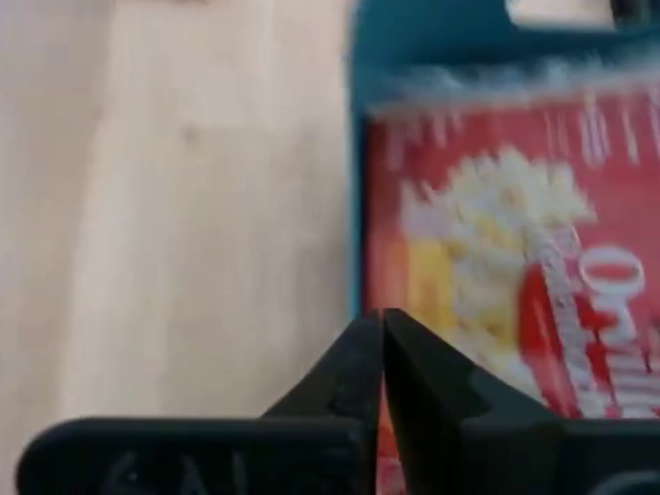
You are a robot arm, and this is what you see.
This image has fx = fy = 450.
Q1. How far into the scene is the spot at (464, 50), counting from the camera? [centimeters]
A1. 15.7 cm

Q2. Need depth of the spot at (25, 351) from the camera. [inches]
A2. 8.2 in

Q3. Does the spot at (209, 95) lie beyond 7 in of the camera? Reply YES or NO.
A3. YES

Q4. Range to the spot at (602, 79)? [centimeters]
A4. 14.8 cm

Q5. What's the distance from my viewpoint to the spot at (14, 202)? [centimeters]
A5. 22.8 cm

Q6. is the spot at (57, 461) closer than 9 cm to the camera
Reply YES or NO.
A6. YES

